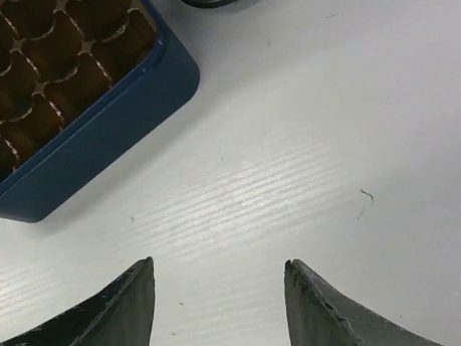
How far are the gripper fingertips from the brown gridded insert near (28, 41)? Give it in centimeters.
Answer:
About 25.1 centimeters.
Estimate how much forward motion is left before the fingertips come level with the dark blue gridded box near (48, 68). Give it in centimeters.
Answer:
About 19.8 centimeters.
Quick one: lateral offset from the jaws to the dark blue gridded box? Give it in centimeters.
Answer:
12.3 centimeters to the left.
